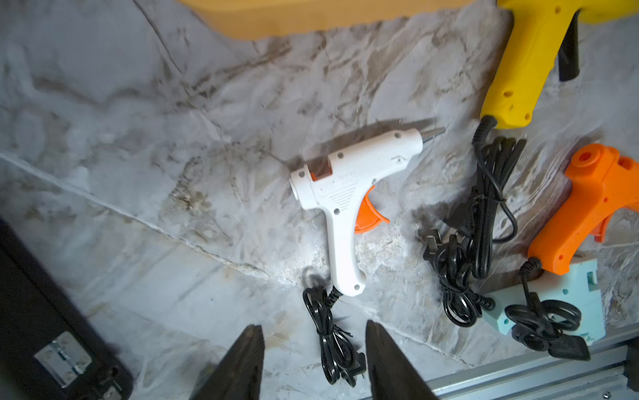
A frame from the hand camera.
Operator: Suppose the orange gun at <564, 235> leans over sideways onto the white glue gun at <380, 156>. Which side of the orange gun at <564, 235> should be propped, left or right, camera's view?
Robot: Left.
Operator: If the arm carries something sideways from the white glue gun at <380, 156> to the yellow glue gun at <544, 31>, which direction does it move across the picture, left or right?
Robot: Right.
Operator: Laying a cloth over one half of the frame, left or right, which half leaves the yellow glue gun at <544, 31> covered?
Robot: Right.
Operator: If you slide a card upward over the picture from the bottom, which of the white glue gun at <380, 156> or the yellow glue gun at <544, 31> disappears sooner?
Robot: The white glue gun.
